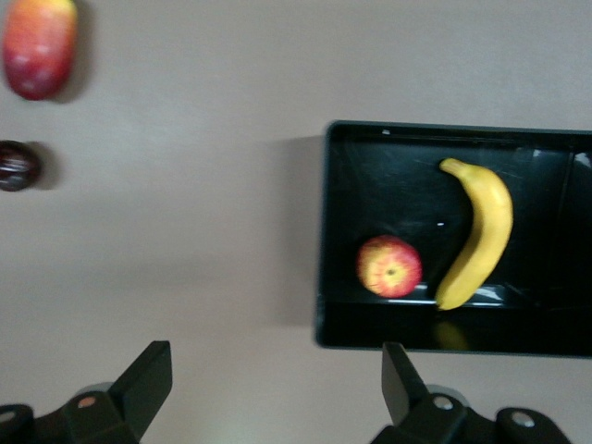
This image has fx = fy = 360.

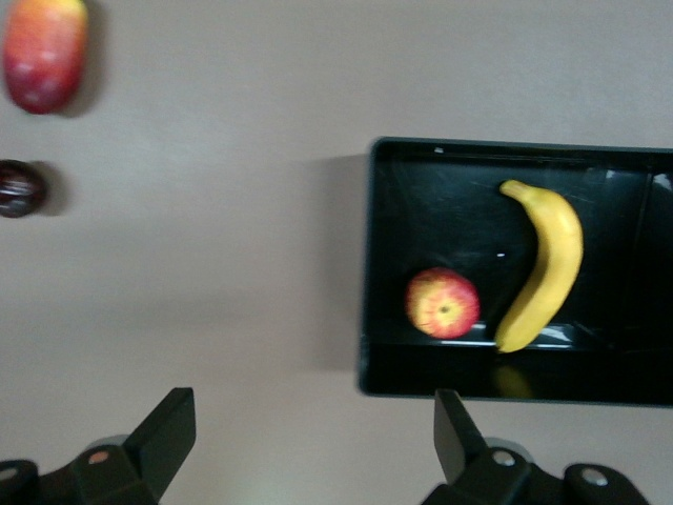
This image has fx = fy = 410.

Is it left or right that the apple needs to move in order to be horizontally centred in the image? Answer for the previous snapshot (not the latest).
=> left
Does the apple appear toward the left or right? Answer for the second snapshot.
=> right
